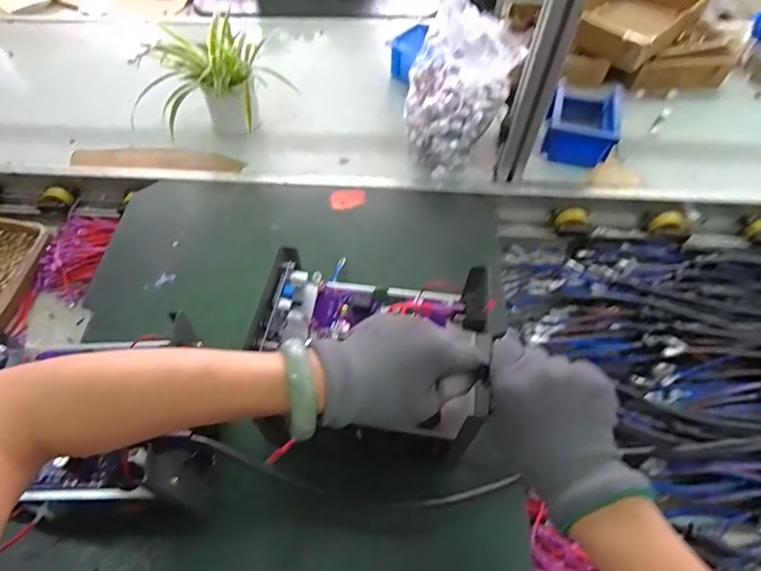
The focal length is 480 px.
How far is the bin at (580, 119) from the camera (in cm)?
80.6
